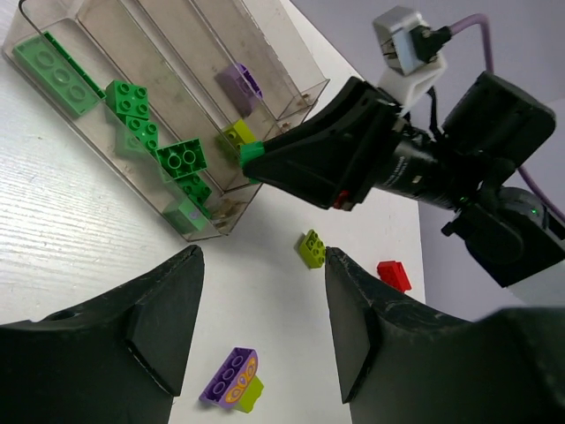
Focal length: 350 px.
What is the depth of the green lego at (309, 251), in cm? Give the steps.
Physical span ≈ 3.6 cm
Edges: (302, 257), (323, 243)
Apparent span = √((323 - 302)² + (257 - 243)²) = 25 px
Distance from the camera = focal length × physical span / apparent span = 350 × 3.6 / 25 = 50.4 cm
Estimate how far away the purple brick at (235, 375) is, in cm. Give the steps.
Physical span ≈ 6.2 cm
Edges: (215, 404), (253, 350)
Apparent span = √((253 - 215)² + (404 - 350)²) = 66 px
Distance from the camera = focal length × physical span / apparent span = 350 × 6.2 / 66 = 32.9 cm
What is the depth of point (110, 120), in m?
0.270
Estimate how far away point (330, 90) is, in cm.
64.4
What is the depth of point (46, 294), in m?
0.262
